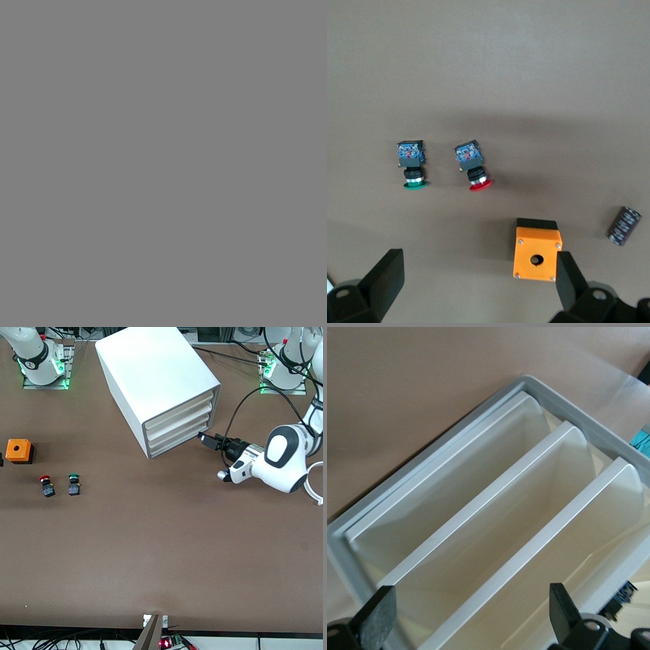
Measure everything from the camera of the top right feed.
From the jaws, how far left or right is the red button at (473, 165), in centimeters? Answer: 2.8 cm to the left
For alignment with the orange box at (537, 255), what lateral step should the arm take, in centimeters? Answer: 7.5 cm to the right
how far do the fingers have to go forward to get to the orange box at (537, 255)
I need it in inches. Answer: 9.9 in
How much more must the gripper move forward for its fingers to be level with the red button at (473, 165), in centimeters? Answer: 25.1 cm
